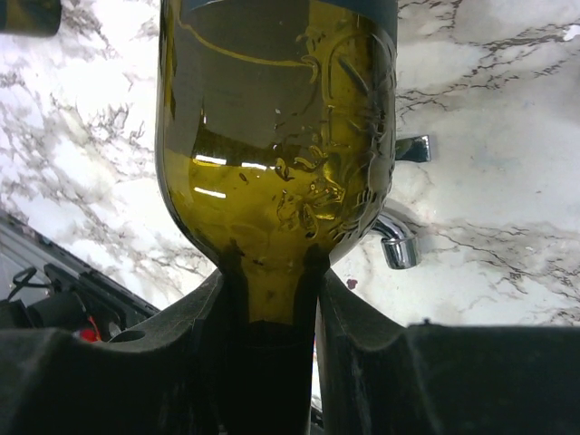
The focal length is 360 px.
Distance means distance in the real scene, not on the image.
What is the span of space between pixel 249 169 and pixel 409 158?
0.490 feet

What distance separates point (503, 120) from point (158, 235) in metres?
0.327

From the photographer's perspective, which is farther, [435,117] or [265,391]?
[435,117]

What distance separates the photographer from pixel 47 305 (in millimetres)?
476

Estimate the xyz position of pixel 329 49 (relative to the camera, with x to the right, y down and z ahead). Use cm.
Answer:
(0.9, -4.0, 8.2)

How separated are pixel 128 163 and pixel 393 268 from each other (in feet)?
0.962

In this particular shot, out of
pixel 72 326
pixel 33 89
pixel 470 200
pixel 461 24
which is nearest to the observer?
pixel 461 24

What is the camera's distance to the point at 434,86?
196mm

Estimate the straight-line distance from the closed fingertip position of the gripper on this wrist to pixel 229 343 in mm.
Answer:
42

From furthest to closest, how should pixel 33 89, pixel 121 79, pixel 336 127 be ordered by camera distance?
pixel 33 89 → pixel 121 79 → pixel 336 127

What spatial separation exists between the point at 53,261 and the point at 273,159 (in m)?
0.611

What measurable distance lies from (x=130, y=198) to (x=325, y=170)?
1.158 ft

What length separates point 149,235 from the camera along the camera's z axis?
1.272 ft

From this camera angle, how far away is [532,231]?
190 mm

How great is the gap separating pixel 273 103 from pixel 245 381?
0.249 feet

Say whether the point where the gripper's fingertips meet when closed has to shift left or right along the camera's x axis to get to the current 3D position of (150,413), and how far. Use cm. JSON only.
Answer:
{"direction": "left", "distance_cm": 1.8}

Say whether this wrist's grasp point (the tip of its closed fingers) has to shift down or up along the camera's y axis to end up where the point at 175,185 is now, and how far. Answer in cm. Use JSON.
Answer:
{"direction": "up", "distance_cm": 2.8}

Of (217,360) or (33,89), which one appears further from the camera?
(33,89)

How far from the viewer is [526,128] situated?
0.586 ft

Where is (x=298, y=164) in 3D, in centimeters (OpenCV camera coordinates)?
(0.1, -1.3, 8.3)

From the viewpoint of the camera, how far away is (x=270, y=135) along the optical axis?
8.1 cm

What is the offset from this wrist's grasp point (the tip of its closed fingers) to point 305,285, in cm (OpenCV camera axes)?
(1.0, -0.1, -4.8)

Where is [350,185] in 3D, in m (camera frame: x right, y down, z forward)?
(0.014, -0.009, 0.088)

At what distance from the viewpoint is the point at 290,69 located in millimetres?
80

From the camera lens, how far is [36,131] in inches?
18.11

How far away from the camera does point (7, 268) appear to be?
0.679 m

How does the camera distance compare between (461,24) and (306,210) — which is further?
(461,24)
